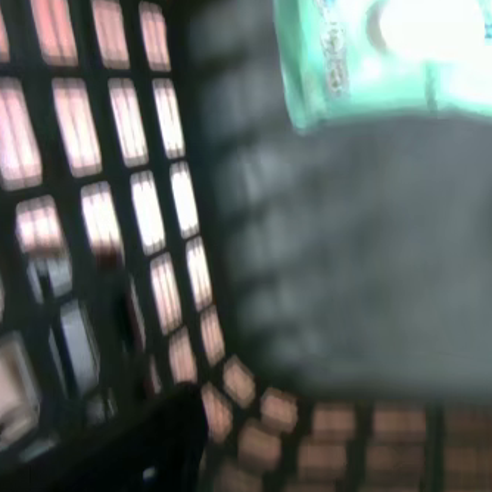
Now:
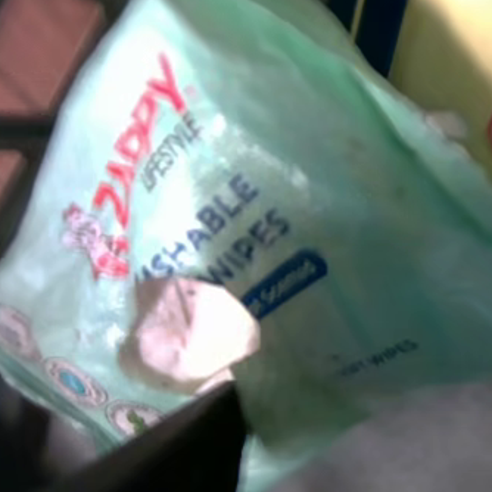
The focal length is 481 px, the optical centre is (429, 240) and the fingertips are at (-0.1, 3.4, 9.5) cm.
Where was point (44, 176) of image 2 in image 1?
out of view
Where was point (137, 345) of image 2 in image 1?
[378, 22]
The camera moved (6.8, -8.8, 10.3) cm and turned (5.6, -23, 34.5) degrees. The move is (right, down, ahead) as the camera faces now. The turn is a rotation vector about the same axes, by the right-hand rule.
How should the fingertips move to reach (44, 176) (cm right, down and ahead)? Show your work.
Same point in image 1: out of view, so can't triangulate
Depth by eye ≈ 8.0 cm
Right of the camera = (x − centre x) × depth / focal length = (44 − 429) × 8.0 / 481 = -6.4 cm
Down from the camera = (y − centre y) × depth / focal length = (176 − 240) × 8.0 / 481 = -1.1 cm
From the fingertips = (right, down, depth) − fingertips = (-6.4, -1.1, 8.0) − (-0.1, 3.4, 9.5) = (-6.3, -4.5, -1.5) cm
Between the fingers? no
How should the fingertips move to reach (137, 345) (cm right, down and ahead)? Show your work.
Same point in image 1: (378, 22)
Lens distortion: small
With the camera's turn undone = (378, 22) rotated by (-5.6, 23, -34.5) degrees = (463, 84)
Parallax in x = 463 − 137 = 326 px
Pixels from centre = 463 − 429 = 34 px
Depth = (focal length × move right − pixels from centre × move ahead) / parallax = (481 × 6.8 − 34 × 10.3) / 326 = (3270.8 − 350.2) / 326 = 2920.6 / 326 = 9.0 cm
Right of the camera = (x − centre x) × depth / focal length = (137 − 429) × 9.0 / 481 = -5.5 cm
Down from the camera = (y − centre y) × depth / focal length = (345 − 240) × 9.0 / 481 = 2.0 cm
From the fingertips = (right, down, depth) − fingertips = (-5.5, 2.0, 9.0) − (-0.1, 3.4, 9.5) = (-5.4, -1.4, -0.5) cm
Between the fingers? no
